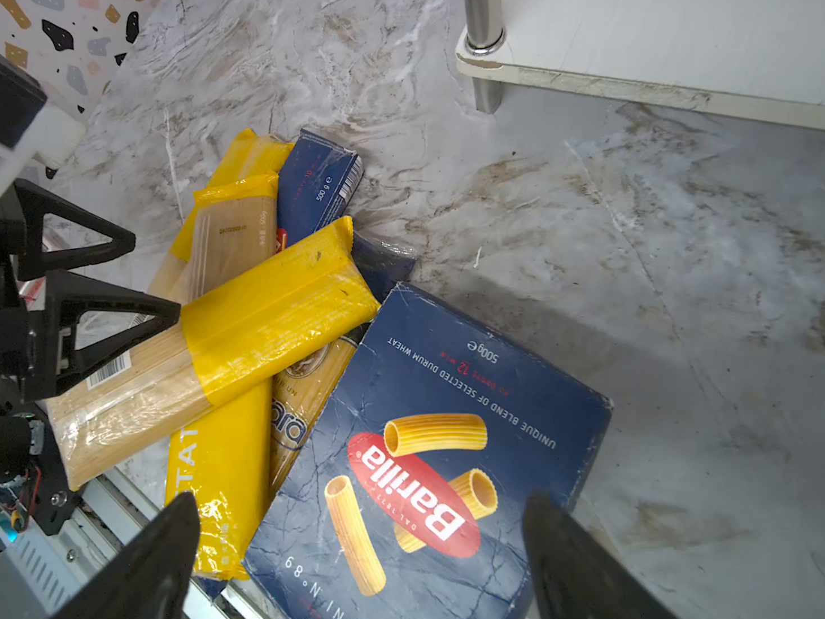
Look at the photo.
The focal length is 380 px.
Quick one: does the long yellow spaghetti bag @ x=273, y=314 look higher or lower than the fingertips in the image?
higher

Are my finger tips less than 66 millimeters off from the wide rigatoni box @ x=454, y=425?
no

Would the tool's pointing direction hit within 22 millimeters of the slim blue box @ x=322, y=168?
no

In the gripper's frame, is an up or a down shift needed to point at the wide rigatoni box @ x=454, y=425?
down

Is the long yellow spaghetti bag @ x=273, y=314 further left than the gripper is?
yes

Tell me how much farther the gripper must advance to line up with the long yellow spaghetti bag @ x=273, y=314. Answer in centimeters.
19.3

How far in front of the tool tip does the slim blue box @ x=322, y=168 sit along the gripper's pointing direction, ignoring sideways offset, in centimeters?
30.6

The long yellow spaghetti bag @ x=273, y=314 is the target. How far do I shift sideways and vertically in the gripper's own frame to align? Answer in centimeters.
left by 7.0, down by 5.6

